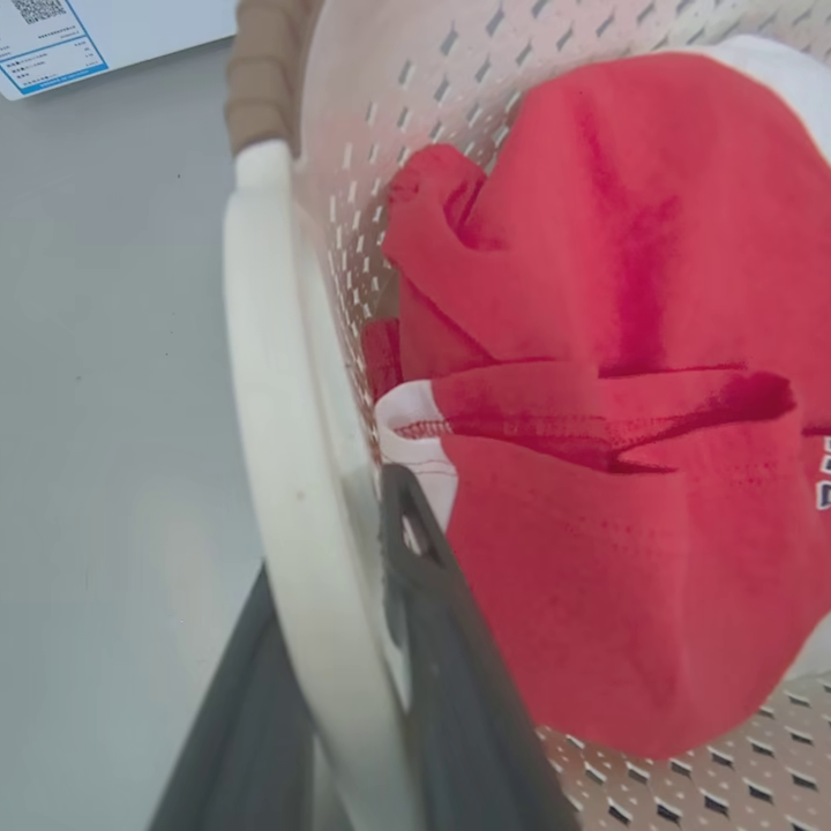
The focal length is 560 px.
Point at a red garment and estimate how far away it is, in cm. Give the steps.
Pixel: (644, 330)
Endpoints: (522, 102), (791, 658)
Size in pixels = √((791 - 522)² + (658 - 102)²) = 618 px
Physical size ≈ 17.3 cm
Depth = focal length × physical size / size in pixels = 560 × 17.3 / 618 = 15.7 cm
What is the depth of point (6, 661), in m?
0.219
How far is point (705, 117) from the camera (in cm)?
14.8
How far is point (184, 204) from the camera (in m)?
0.232
